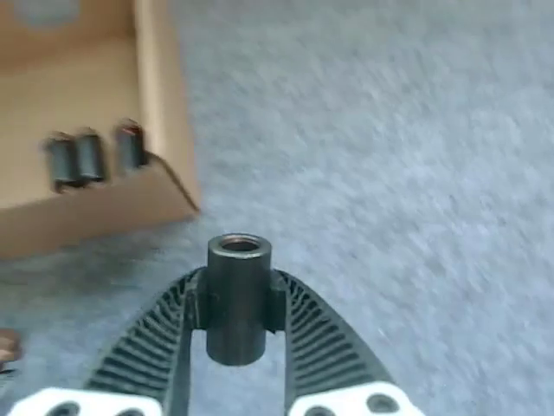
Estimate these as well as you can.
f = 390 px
Looking at this photo, what's the depth of point (186, 210) in m?
0.229
Which of point (198, 324) or point (342, 287) is the shorter distance from the camera?
point (198, 324)
Could you check which is nearer to the camera, point (210, 92) or the sleeve @ (238, 325)?
sleeve @ (238, 325)
What's the range from the camera to point (402, 268) in m?
0.214
For this image, determine the depth of point (245, 112). (Unit: m)
0.271
What's the 3D distance point (245, 112) to the sleeve @ (238, 325) in m?
0.185
